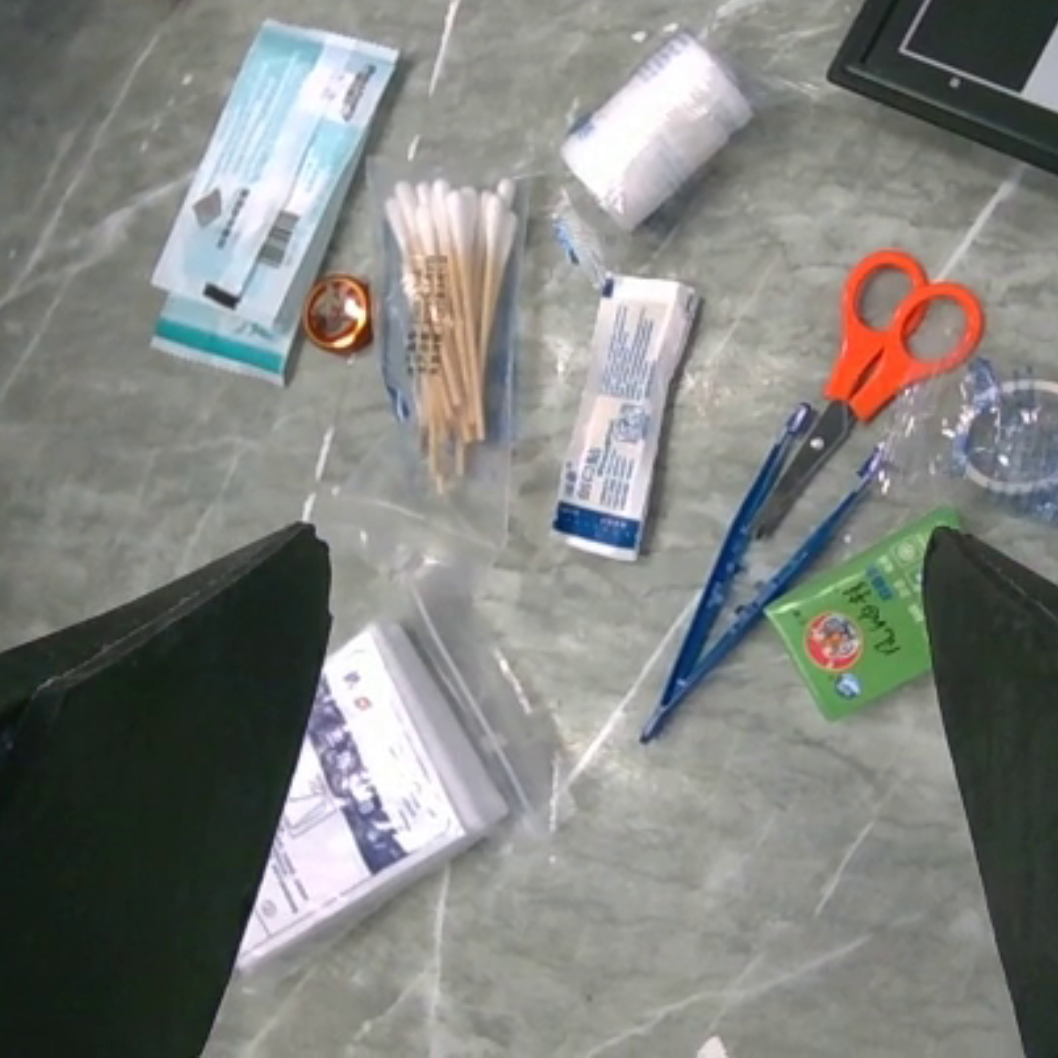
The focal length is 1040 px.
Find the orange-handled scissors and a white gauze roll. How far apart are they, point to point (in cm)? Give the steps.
Orange-handled scissors: pixel (880, 367), depth ≈ 29.6 cm
White gauze roll: pixel (680, 109), depth ≈ 29.6 cm
Offset in the image plane ≈ 9.3 cm
Depth offset = 29.6 - 29.6 = 0.0 cm
Total distance = √(offset in the image plane² + depth offset²) = √(9.3² + 0.0²) = 9.3 cm
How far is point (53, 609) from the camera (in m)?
0.36
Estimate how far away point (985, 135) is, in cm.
28.3
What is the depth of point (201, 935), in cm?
10.8
